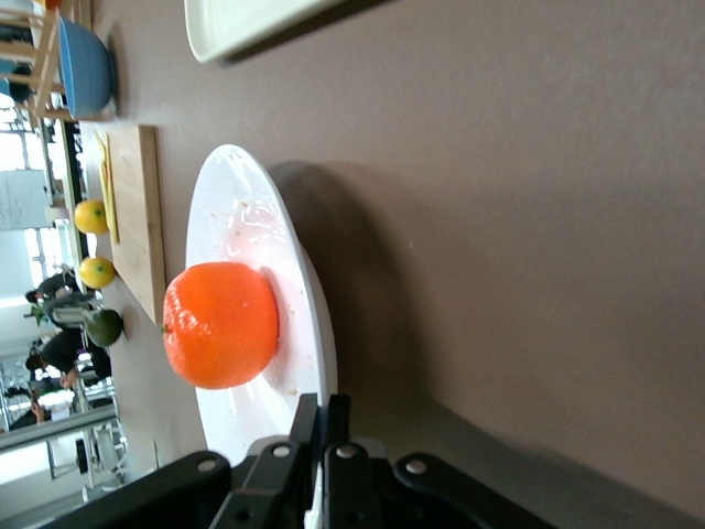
The white plate at <238, 217> is how far from the camera?
Approx. 239 millimetres
Could you tell me the width of the orange at <221, 319>?
Approx. 59 millimetres
What distance separates the orange at <221, 319> from the camera?
Approx. 212 millimetres
